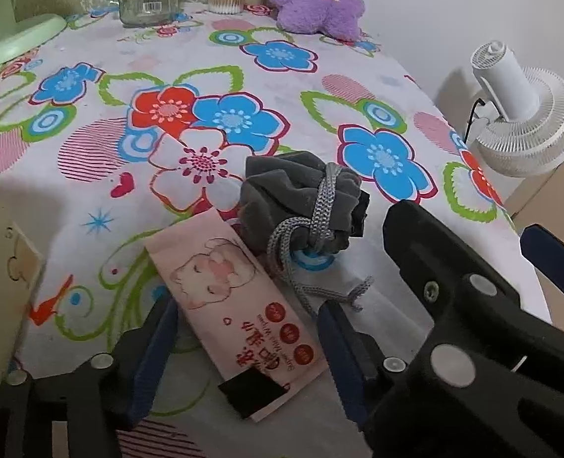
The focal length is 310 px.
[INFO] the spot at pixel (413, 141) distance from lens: 9 inches
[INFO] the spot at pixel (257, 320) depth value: 5 inches
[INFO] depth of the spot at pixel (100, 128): 7 inches
